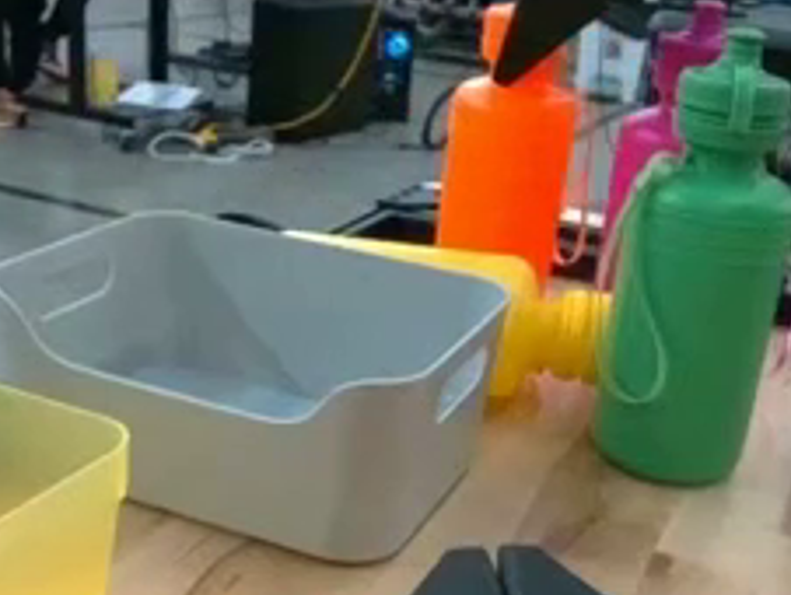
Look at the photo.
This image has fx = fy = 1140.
Q1. How long does the green plastic squeeze bottle at (708, 239) measure from end to end? Round it.
A1. 20 centimetres

Q2. From this photo, how wide is the green plastic squeeze bottle at (708, 239)? Round it.
A2. 7 centimetres

Q3. At what distance from the camera does the green plastic squeeze bottle at (708, 239) appear? Round it.
A3. 47 centimetres

